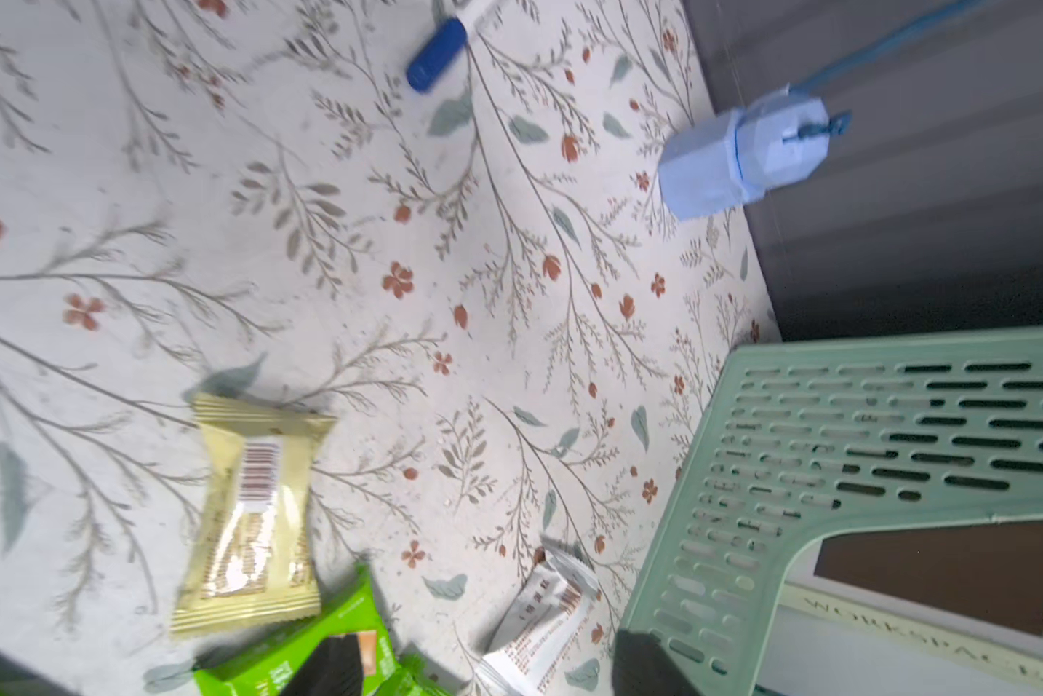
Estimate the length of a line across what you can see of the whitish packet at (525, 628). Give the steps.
True size: about 3.9 cm
Edges: (503, 618), (564, 647)
Apparent size = sqrt((564 - 503)^2 + (647 - 618)^2) = 68 px
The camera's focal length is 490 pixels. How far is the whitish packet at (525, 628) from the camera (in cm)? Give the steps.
Depth = focal length * true size / apparent size = 490 * 3.9 / 68 = 28.1 cm
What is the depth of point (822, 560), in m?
0.284
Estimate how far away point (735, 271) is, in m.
0.430
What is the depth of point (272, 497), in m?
0.188
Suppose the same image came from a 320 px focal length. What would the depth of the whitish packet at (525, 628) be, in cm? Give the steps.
Depth = focal length * true size / apparent size = 320 * 3.9 / 68 = 18.4 cm
